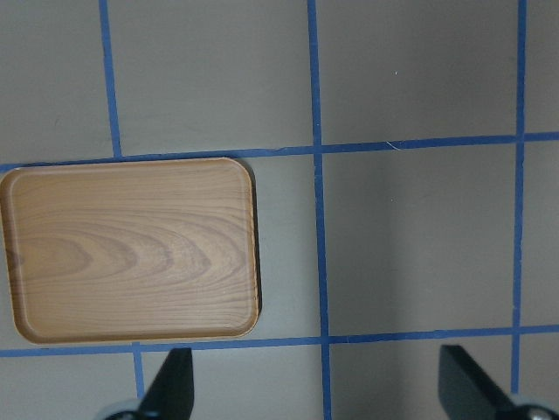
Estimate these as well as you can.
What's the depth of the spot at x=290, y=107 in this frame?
About 0.488 m.
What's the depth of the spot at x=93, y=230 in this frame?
About 0.507 m.
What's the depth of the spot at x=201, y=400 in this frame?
About 0.533 m.
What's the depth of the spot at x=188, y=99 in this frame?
About 0.488 m.
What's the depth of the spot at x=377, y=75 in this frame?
About 0.482 m.
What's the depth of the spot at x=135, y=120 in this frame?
About 0.492 m.
